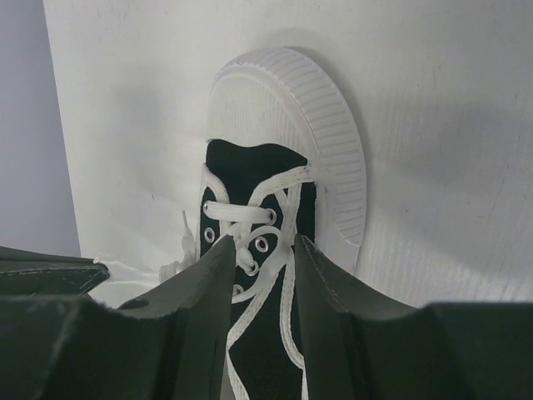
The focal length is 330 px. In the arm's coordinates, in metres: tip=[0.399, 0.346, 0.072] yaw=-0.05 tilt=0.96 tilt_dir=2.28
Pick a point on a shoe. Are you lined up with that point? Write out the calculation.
Shoe: pixel (284, 174)
Going straight down, the gripper lands at: (281, 236)
Offset right in the image ≈ 0.000 m
Offset up in the image ≈ 0.029 m
Image right, in the arm's axes = (cos(yaw), sin(yaw)) = (cos(-0.05), sin(-0.05)) = (0.999, -0.050)
Image up, in the arm's axes = (-sin(yaw), cos(yaw)) = (0.050, 0.999)
Move = offset right × image right + offset up × image up = 0.000 × (0.999, -0.050) + 0.029 × (0.050, 0.999) = (0.001, 0.029) m
Target = tip + move = (0.399, 0.346) + (0.001, 0.029) = (0.400, 0.375) m
Distance to move = √(0.001² + 0.029²) = 0.029 m
Lined up (within 0.02 m)? 0.029 ≥ 0.02, so no
